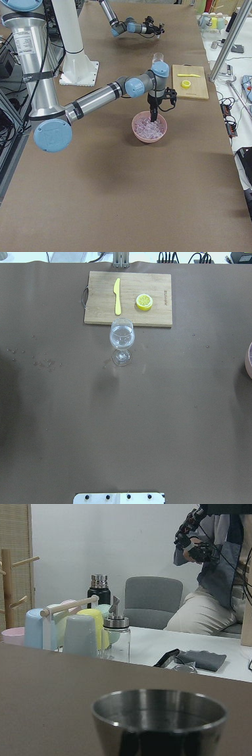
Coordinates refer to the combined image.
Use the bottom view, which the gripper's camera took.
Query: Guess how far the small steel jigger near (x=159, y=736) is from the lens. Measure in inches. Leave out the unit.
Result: 7.5
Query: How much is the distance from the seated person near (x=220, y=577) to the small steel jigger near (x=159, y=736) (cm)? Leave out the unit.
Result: 128.9
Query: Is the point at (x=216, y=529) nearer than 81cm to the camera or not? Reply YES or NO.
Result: NO
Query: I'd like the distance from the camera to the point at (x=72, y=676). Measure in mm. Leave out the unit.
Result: 473
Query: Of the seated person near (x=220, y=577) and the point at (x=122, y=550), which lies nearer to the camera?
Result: seated person near (x=220, y=577)
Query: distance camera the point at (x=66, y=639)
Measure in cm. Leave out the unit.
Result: 62.2
